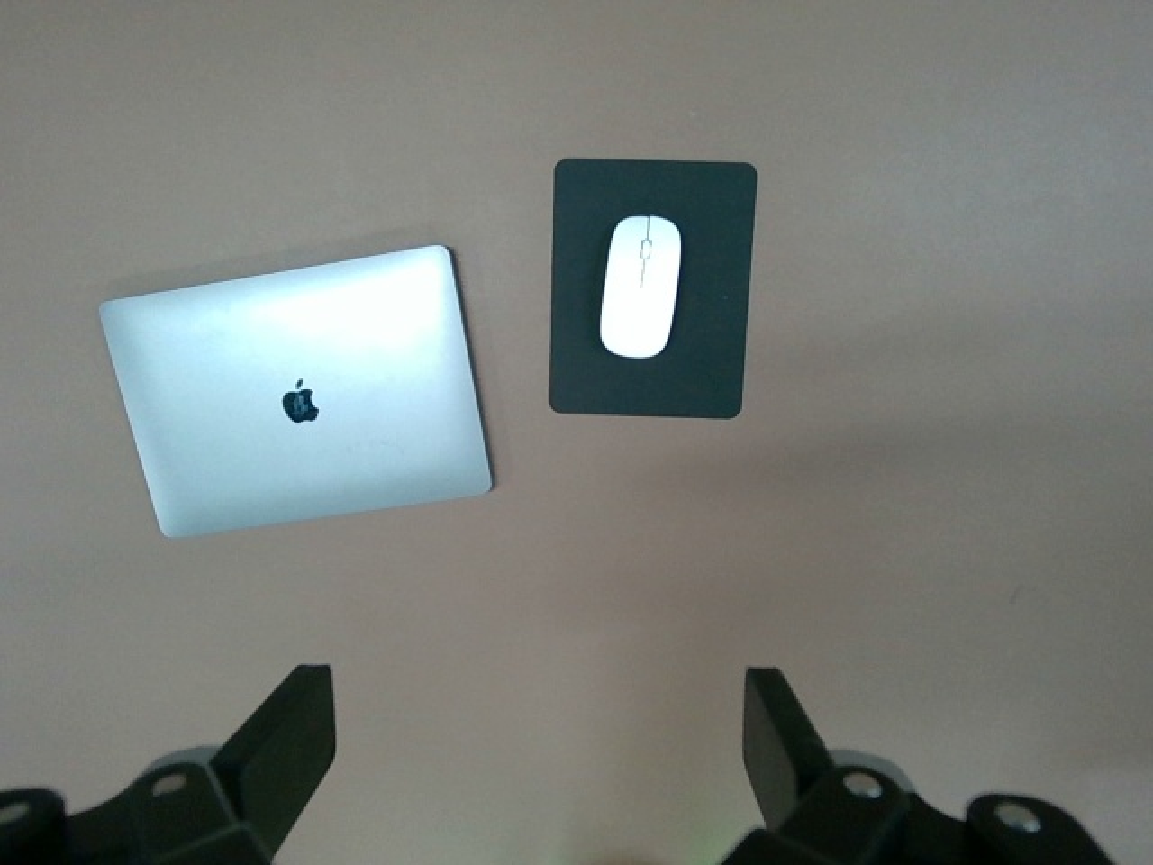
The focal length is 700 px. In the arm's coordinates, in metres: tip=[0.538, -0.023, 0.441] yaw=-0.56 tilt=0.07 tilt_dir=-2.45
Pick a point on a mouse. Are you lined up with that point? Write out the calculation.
Mouse: pixel (642, 271)
Where the gripper would land: (582, 430)
Error right in the image ~ 0.051 m
Error up in the image ~ 0.132 m
Image right, in the arm's axes = (cos(yaw), sin(yaw)) = (cos(-0.56), sin(-0.56)) = (0.847, -0.531)
Image up, in the arm's axes = (-sin(yaw), cos(yaw)) = (0.531, 0.847)
Move = error right * image right + error up * image up = 0.051 * (0.847, -0.531) + 0.132 * (0.531, 0.847) = (0.113, 0.085) m
New position = tip + move = (0.538, -0.023) + (0.113, 0.085) = (0.651, 0.062) m
Length of the move = sqrt(0.113**2 + 0.085**2) = 0.141 m
Lined up (within 0.02 m)? 0.141 >= 0.02, so no
